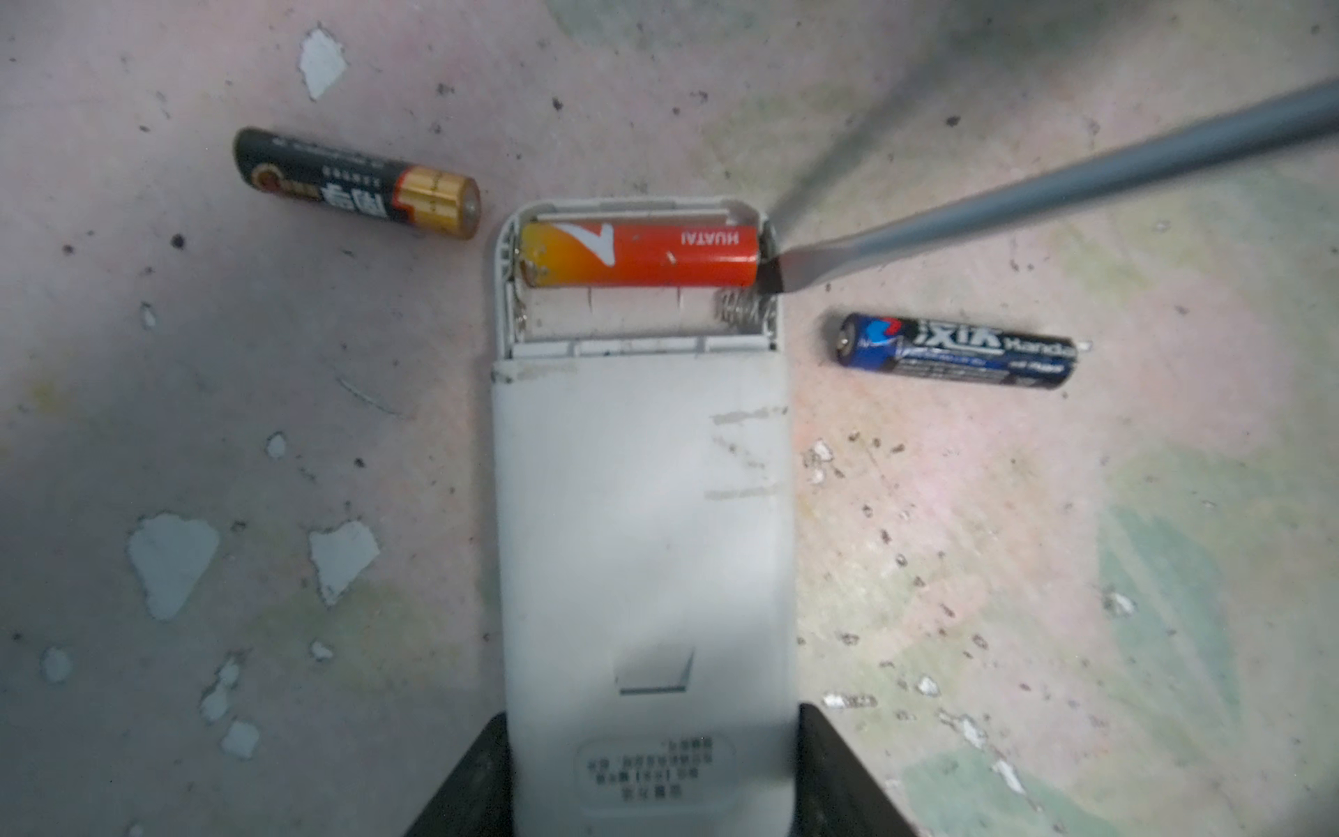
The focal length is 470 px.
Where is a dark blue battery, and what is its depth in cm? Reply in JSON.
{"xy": [956, 349], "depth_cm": 8.7}
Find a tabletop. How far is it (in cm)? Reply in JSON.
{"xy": [218, 376], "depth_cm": 9.5}
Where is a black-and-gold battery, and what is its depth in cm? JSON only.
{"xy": [356, 181], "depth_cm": 8.6}
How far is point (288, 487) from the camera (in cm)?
9.6
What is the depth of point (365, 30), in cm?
9.4
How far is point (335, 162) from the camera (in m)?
0.086
